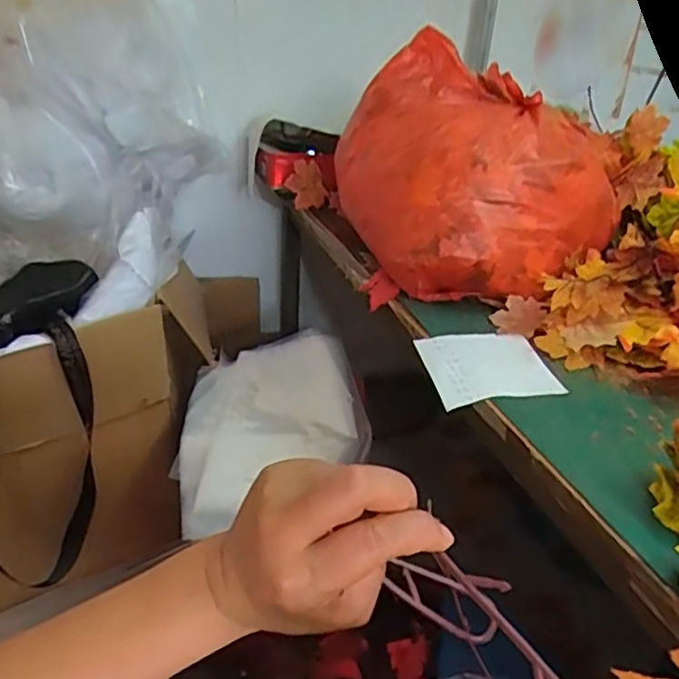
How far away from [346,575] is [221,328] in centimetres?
139.4

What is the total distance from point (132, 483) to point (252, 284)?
1.958 feet

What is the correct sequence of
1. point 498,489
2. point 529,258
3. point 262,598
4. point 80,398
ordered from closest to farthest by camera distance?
1. point 262,598
2. point 529,258
3. point 80,398
4. point 498,489

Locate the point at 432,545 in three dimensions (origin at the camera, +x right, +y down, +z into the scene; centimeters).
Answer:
(4.3, 9.4, 29.8)

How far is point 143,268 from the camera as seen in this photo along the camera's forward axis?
109.6 cm

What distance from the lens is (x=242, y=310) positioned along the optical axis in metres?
1.626

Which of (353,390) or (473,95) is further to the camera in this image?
(353,390)

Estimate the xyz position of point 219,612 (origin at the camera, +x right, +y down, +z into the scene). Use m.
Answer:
(-0.061, 0.139, 0.331)

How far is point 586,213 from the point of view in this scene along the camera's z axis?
3.011 feet

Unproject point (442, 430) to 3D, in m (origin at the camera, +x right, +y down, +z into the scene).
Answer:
(0.304, 0.269, 1.917)

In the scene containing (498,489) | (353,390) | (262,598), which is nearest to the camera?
(262,598)

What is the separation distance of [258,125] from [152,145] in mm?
281

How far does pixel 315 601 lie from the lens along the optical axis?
288mm

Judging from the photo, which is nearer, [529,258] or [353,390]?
[529,258]

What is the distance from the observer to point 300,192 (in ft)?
4.155

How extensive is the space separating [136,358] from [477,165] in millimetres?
615

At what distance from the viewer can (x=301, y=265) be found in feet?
5.529

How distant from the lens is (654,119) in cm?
106.5

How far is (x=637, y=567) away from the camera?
1.665 ft

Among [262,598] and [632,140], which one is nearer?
[262,598]

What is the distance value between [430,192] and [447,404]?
314 millimetres

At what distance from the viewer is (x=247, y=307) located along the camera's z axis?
1.630 m

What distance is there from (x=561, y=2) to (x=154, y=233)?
3.554 ft
